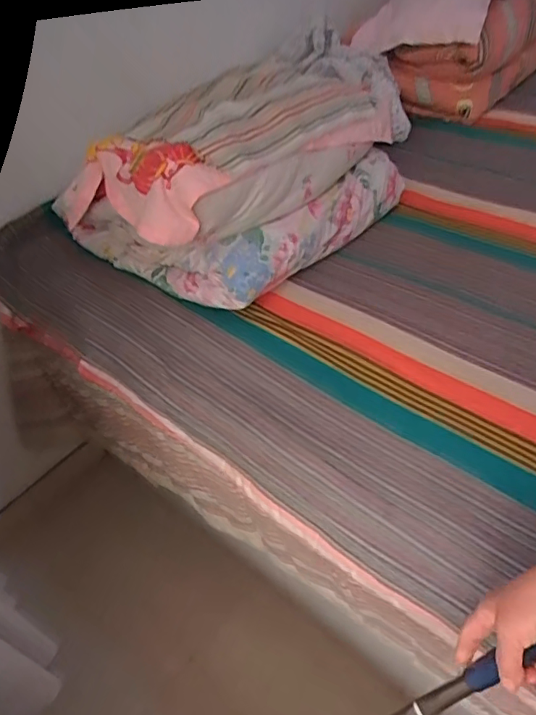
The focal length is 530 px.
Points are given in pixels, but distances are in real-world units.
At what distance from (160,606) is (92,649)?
19.8cm

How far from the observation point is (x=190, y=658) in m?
1.12

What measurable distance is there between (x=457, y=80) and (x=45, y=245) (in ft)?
3.15

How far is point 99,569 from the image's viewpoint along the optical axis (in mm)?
1338

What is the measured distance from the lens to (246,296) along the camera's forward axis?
873mm

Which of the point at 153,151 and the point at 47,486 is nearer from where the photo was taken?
the point at 153,151

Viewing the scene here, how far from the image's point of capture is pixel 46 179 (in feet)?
3.58

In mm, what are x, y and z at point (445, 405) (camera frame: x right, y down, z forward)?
(255, 69, 756)

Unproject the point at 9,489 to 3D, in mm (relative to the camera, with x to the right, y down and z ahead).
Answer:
(-619, 316, 1256)

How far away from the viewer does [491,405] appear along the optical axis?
75.4 cm

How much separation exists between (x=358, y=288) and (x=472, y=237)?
27.4 cm

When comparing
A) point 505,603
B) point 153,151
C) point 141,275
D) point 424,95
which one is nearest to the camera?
point 505,603

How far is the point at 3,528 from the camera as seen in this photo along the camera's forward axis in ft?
4.13

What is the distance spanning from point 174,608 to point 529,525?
94.8 centimetres

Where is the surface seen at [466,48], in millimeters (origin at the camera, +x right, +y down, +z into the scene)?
(409, -637, 1085)

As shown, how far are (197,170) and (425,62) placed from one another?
2.398 ft

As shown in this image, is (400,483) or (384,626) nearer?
(400,483)

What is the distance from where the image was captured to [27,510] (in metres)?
1.28

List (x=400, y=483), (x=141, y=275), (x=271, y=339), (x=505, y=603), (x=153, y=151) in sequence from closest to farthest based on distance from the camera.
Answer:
(x=505, y=603)
(x=400, y=483)
(x=153, y=151)
(x=271, y=339)
(x=141, y=275)

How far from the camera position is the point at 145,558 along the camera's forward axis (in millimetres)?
1362

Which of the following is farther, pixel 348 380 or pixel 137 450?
pixel 137 450

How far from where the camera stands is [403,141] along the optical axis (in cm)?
121.5

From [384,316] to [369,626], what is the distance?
499 mm
